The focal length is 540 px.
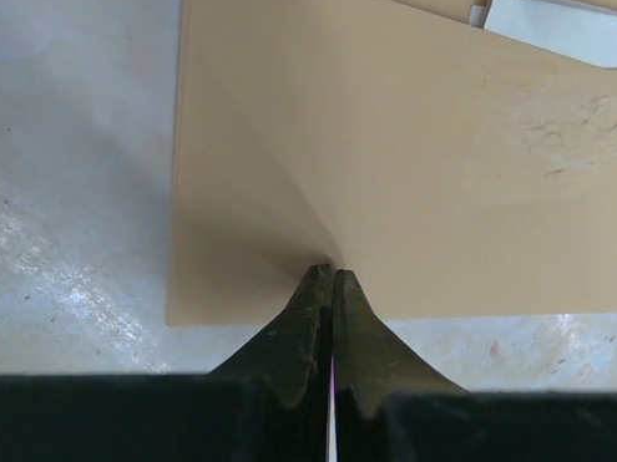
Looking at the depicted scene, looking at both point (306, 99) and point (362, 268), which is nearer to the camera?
point (306, 99)

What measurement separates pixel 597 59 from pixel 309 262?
98 mm

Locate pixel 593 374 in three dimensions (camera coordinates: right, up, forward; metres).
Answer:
(0.110, -0.055, 0.203)

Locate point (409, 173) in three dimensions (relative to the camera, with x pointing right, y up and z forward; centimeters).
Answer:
(2.8, 1.6, 14.6)

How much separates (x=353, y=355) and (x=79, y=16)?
0.088 m

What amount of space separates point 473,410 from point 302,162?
0.358ft

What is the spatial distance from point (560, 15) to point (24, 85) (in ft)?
0.428

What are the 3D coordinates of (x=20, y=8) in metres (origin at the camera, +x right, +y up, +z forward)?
(-0.058, 0.045, 0.109)

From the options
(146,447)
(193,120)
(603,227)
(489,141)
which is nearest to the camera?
(146,447)

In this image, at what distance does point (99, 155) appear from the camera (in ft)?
0.409

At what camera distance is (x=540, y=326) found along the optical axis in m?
0.184

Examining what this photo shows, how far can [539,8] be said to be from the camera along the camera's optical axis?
0.134 m

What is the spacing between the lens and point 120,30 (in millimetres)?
115

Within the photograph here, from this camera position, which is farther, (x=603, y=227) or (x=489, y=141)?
(x=603, y=227)

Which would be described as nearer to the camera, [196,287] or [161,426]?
[161,426]

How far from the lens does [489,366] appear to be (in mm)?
186

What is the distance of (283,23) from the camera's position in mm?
121

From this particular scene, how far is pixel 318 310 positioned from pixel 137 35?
0.231ft

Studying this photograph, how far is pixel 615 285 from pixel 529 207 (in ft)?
0.178

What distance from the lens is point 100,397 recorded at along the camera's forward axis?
0.034 metres

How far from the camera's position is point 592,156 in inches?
6.22

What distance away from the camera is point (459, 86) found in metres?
0.138

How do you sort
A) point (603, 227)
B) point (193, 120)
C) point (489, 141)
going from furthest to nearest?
point (603, 227), point (489, 141), point (193, 120)
